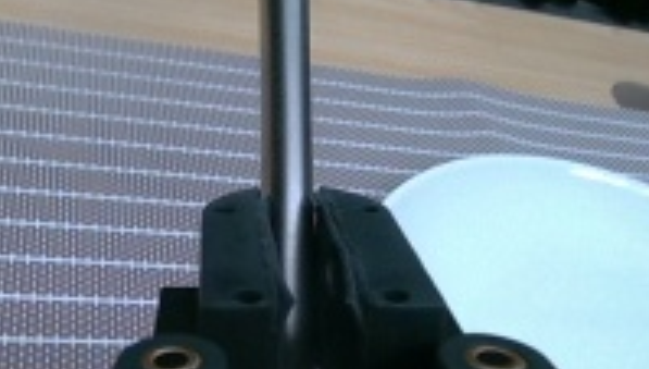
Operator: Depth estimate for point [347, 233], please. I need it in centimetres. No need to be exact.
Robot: Depth: 9 cm.
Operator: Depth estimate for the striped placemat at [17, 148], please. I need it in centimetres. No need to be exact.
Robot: Depth: 21 cm.
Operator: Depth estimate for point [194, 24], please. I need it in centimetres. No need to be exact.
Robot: Depth: 29 cm.
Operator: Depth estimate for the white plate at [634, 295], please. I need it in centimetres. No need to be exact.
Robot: Depth: 25 cm.
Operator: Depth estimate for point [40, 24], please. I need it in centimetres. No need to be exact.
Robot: Depth: 26 cm.
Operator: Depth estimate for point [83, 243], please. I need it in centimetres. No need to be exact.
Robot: Depth: 19 cm.
